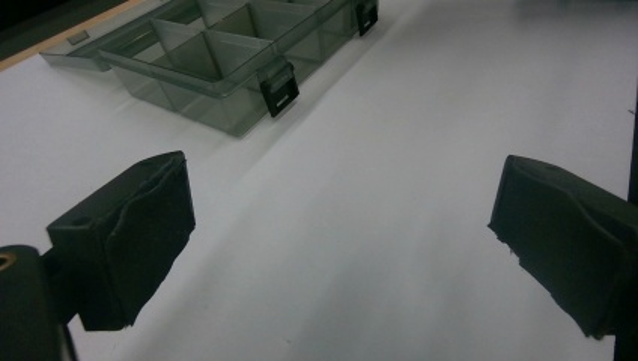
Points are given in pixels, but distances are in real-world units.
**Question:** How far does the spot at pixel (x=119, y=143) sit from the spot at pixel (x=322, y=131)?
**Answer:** 14 centimetres

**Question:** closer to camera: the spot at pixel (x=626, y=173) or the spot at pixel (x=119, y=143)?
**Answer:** the spot at pixel (x=626, y=173)

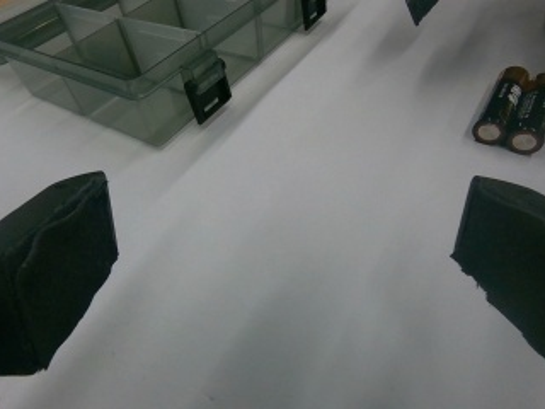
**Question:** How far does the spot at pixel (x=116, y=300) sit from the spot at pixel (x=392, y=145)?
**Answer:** 14 centimetres

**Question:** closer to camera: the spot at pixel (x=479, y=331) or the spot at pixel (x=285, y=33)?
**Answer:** the spot at pixel (x=479, y=331)

